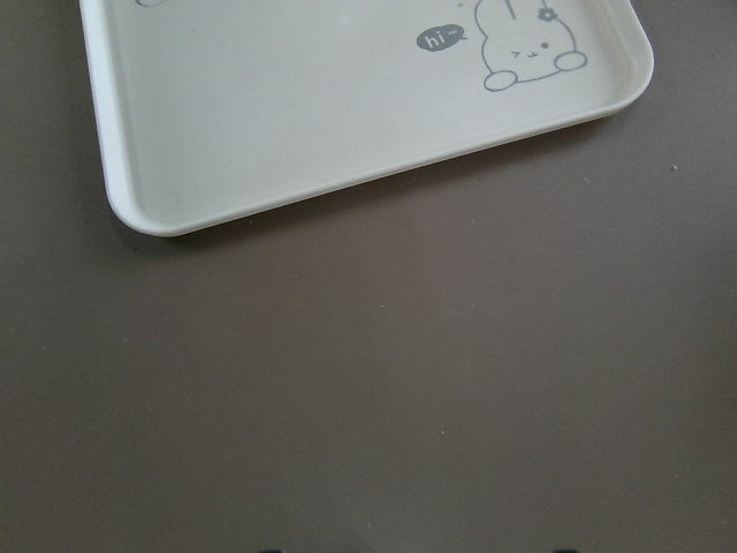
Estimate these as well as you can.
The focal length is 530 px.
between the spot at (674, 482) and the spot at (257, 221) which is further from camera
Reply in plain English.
The spot at (257, 221) is farther.
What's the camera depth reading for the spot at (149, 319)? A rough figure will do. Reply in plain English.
29 centimeters.
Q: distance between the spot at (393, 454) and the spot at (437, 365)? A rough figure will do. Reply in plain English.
It's about 5 centimeters.
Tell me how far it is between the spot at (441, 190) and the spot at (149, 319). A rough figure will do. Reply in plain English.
They're about 17 centimeters apart.
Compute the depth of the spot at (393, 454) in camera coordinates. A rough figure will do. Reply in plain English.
Its depth is about 26 centimeters.
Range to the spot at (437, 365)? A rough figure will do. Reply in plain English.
It's roughly 27 centimeters from the lens.
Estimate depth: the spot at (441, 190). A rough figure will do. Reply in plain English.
About 29 centimeters.
